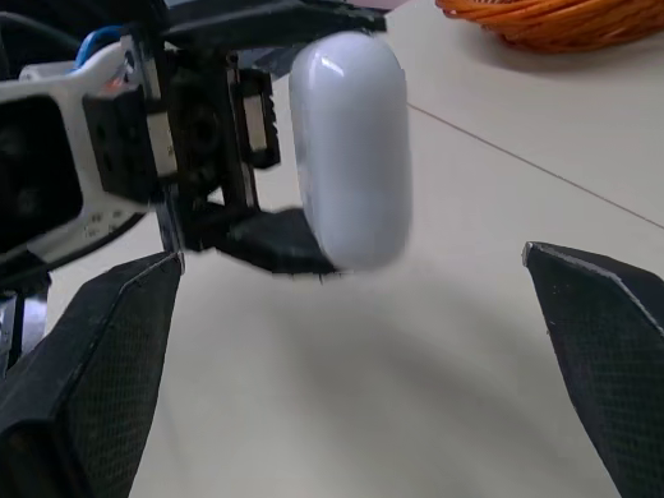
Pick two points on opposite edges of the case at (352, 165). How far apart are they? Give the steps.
True size ≈ 5.0 cm
Opposite edges: (344, 33), (360, 269)
Size in pixels = √((360 − 344)² + (269 − 33)²) = 237 px
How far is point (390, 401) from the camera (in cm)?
24.9
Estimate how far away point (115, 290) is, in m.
0.074
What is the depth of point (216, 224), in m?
0.164
